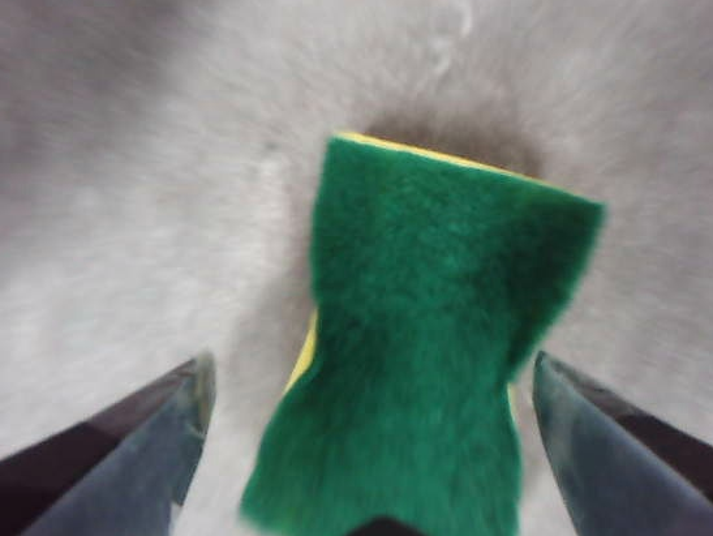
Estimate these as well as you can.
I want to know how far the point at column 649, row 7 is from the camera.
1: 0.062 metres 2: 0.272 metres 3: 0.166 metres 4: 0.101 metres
3
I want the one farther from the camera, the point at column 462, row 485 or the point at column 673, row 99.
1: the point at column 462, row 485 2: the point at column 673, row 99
2
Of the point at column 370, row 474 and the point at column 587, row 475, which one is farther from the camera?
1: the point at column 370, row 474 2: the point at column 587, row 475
1
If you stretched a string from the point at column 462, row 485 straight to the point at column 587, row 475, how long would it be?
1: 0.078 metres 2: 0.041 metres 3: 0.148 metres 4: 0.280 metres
2
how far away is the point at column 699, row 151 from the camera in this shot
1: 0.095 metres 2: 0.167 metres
2
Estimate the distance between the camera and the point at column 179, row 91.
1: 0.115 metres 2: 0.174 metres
2
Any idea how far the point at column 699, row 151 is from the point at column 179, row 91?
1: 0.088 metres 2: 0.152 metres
2
